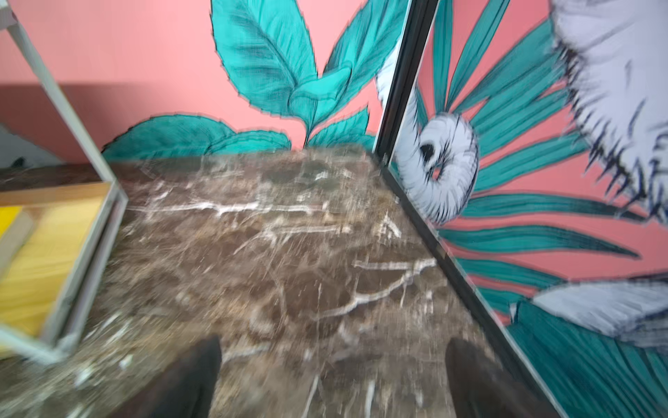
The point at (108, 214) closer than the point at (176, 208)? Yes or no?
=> yes
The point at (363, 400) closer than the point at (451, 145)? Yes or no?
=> yes
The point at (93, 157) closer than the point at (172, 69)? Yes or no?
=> yes
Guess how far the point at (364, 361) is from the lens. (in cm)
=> 23.7 cm
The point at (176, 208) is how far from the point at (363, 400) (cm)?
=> 33.5 cm
